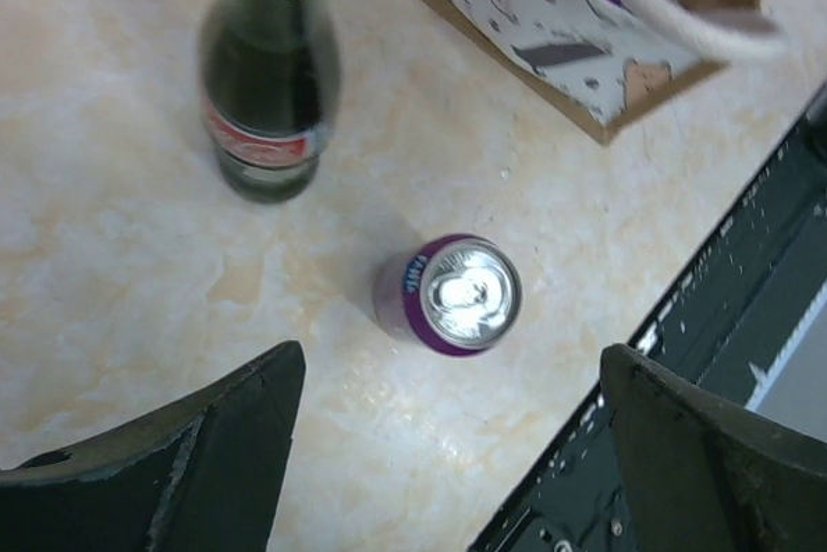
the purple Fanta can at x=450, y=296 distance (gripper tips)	4.8 inches.
